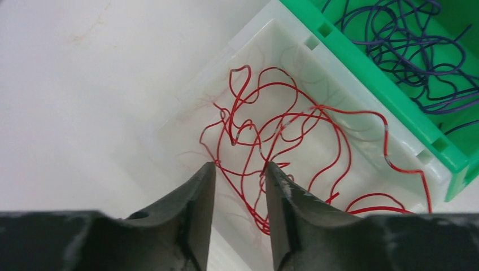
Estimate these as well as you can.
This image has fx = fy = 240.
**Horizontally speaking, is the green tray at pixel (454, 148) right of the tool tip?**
Yep.

